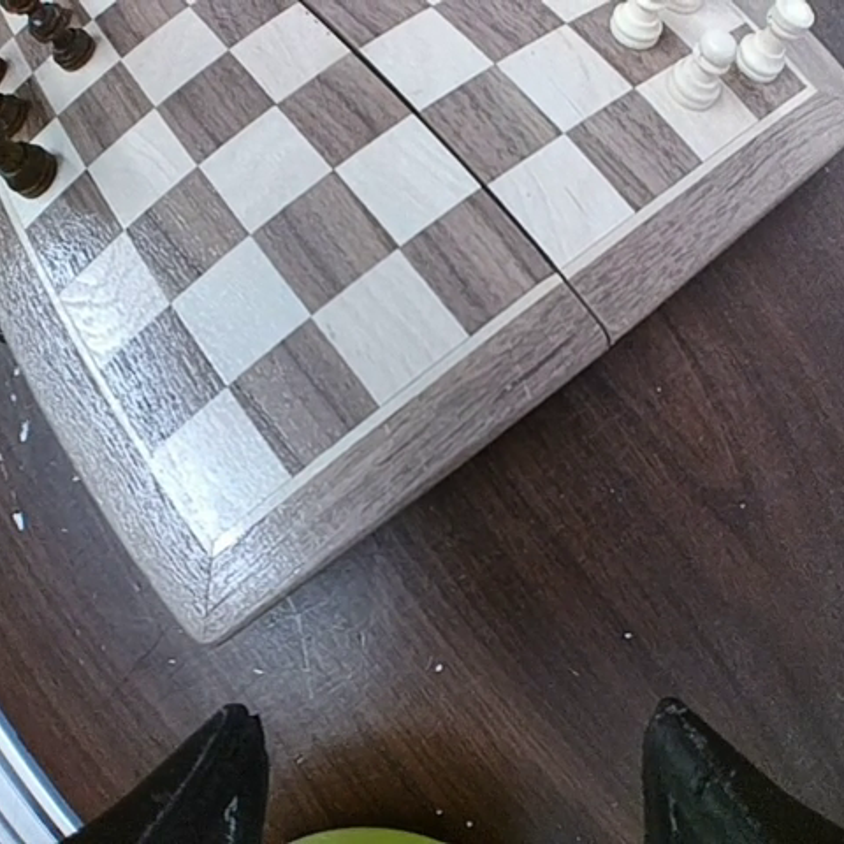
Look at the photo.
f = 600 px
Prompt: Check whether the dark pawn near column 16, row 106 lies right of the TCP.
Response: Nope.

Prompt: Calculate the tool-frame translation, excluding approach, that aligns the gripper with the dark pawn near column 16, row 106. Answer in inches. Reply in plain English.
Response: Aligning the claw with the dark pawn near column 16, row 106 in the gripper's own frame takes 6.0 in left and 5.0 in up.

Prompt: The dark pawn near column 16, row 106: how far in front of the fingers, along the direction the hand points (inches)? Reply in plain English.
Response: The forward distance from the fingertips along the gripper's axis to the dark pawn near column 16, row 106 is 4.8 in.

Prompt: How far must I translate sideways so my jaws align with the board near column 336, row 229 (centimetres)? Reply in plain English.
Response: Compared with the fingertips, the board near column 336, row 229 sits off to the side by 3.0 cm left.

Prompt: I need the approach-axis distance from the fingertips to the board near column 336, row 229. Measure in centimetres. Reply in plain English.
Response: The forward distance from the fingertips along the gripper's axis to the board near column 336, row 229 is 9.9 cm.

